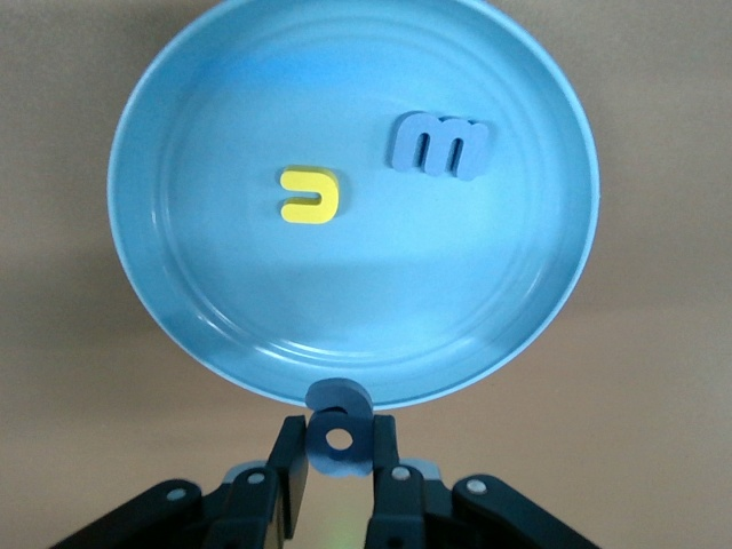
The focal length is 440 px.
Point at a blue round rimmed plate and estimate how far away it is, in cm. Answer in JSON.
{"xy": [352, 200], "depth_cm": 19.3}
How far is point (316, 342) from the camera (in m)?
0.236
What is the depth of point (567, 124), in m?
0.162
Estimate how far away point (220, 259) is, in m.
0.205
